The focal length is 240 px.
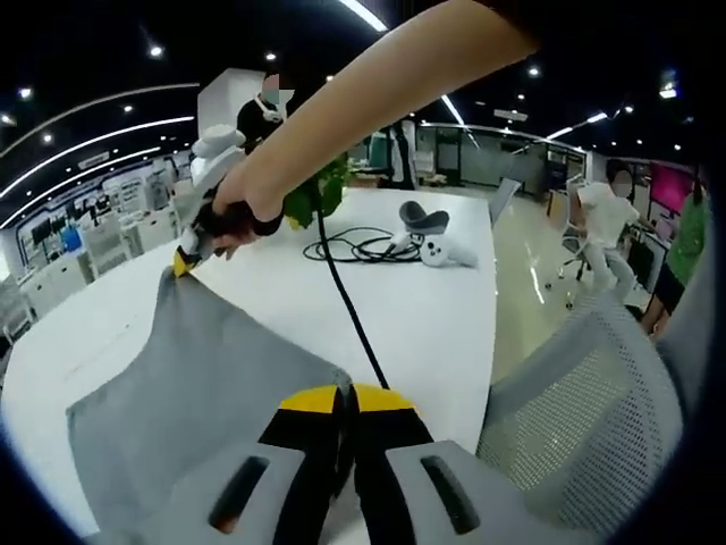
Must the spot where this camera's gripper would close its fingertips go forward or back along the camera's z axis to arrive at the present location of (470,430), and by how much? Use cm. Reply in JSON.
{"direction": "forward", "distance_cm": 6.5}

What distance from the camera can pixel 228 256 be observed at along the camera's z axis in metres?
0.282

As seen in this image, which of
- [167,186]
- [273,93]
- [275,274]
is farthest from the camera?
[167,186]

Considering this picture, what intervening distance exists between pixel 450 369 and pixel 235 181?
32.1cm

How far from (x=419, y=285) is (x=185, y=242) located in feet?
1.305

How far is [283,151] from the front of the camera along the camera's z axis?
0.166 m

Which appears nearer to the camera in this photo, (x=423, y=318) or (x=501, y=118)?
(x=423, y=318)

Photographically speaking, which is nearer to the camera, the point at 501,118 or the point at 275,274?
the point at 275,274

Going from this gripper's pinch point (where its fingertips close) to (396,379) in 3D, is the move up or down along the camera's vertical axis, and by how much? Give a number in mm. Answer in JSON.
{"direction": "down", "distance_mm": 72}

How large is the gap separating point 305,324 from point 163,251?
2.636ft

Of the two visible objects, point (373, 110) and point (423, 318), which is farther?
point (423, 318)

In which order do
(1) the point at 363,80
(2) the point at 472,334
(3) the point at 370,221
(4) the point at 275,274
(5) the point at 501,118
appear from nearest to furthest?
1. (1) the point at 363,80
2. (2) the point at 472,334
3. (4) the point at 275,274
4. (3) the point at 370,221
5. (5) the point at 501,118

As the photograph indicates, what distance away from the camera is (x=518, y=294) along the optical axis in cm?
189.1

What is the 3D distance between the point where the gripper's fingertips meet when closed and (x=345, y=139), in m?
0.156

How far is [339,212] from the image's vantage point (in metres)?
1.014

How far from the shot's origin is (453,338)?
31.9 cm

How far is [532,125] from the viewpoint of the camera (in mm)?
3871

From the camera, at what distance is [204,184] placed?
21.1 cm

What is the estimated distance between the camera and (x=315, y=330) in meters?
0.348

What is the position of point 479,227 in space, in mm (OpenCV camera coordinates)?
(470, -184, 815)

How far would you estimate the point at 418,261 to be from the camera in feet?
1.811

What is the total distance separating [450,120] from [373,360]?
21.258ft

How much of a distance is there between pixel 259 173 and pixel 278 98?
1632 millimetres

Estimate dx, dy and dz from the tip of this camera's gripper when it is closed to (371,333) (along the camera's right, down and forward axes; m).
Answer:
(0.026, 0.032, 0.217)

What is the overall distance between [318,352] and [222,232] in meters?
0.194

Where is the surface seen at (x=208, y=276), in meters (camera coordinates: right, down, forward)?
(-0.367, 0.001, 0.520)

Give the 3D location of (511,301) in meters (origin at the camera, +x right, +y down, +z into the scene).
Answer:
(1.386, 0.225, 1.812)
